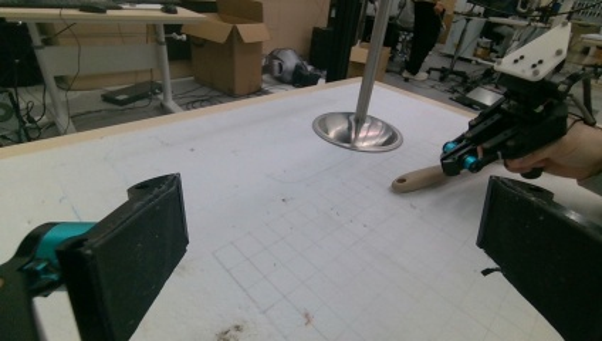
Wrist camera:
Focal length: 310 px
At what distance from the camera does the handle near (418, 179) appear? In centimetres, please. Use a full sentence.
From the viewpoint of this photo, the handle near (418, 179) is 37.4 centimetres away.
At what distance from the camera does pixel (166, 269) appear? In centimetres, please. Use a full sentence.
From the viewpoint of this photo, pixel (166, 269) is 7.6 centimetres away.
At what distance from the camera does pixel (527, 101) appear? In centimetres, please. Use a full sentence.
From the viewpoint of this photo, pixel (527, 101) is 32.0 centimetres away.
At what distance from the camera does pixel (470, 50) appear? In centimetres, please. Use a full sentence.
From the viewpoint of this photo, pixel (470, 50) is 372.7 centimetres away.
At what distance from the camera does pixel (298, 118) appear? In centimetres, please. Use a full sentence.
From the viewpoint of this photo, pixel (298, 118) is 54.0 centimetres away.
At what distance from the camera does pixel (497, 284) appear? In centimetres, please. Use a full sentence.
From the viewpoint of this photo, pixel (497, 284) is 26.7 centimetres away.
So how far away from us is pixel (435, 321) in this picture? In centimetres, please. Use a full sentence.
The distance between the camera and pixel (435, 321) comes out to 23.0 centimetres.
